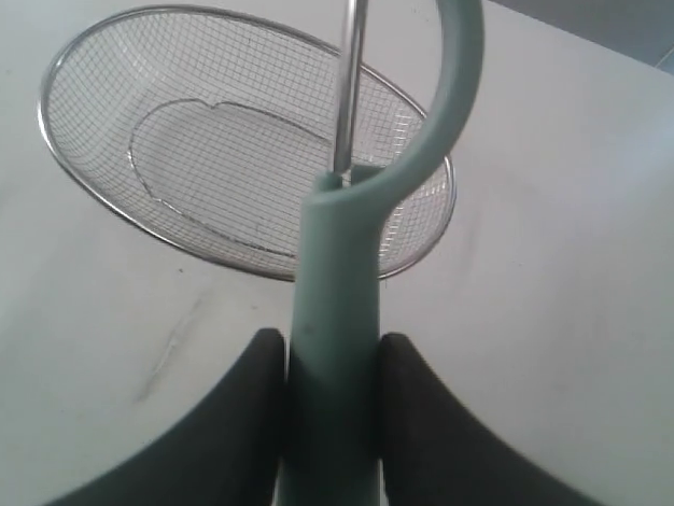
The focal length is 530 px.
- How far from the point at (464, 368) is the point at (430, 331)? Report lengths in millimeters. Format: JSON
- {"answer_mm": 36}
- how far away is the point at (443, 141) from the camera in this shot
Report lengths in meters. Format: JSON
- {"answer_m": 0.109}
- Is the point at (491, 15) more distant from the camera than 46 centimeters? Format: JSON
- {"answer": true}
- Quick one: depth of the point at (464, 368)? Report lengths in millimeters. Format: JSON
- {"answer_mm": 402}
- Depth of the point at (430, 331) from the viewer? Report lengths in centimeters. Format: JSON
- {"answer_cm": 41.0}
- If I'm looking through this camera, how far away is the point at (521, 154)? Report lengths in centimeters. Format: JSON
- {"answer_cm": 50.2}
